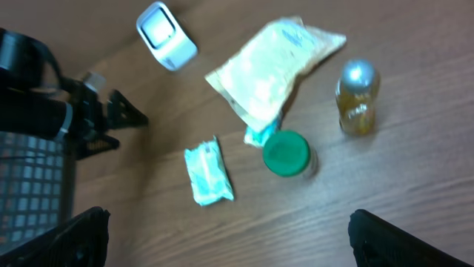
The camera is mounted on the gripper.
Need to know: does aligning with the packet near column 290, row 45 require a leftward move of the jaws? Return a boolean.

false

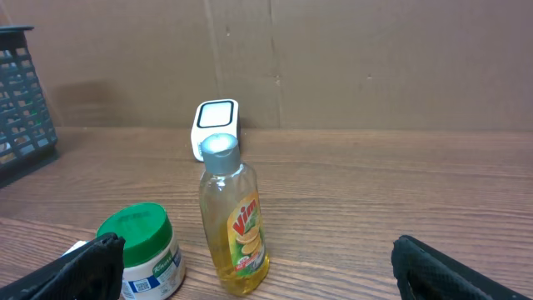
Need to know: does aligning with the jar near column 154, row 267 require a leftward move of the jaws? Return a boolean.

true

